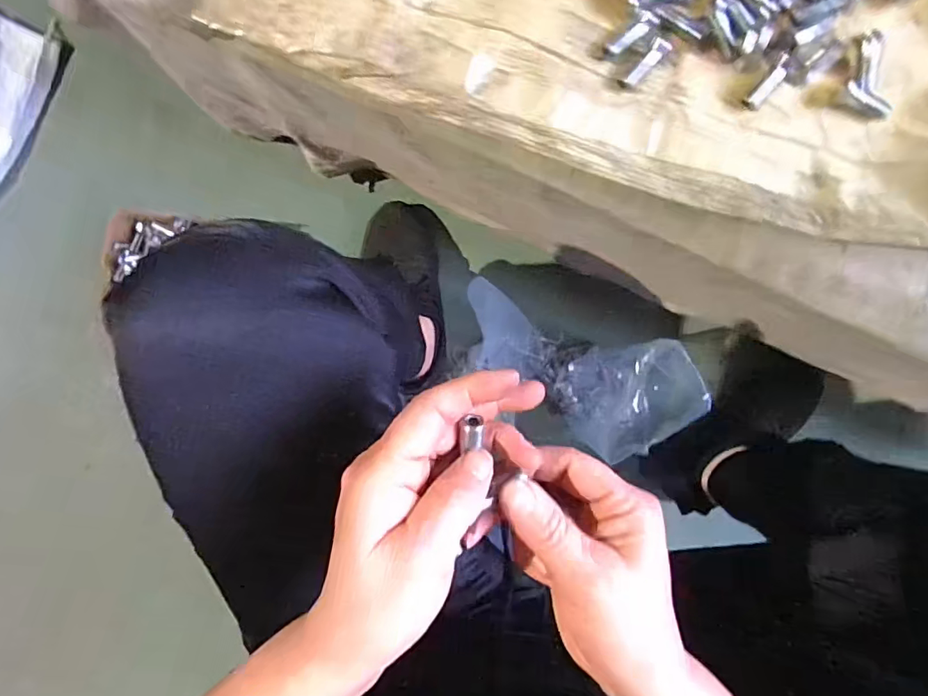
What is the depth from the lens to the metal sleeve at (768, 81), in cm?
33.7
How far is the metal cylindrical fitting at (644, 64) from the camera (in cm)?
33.3
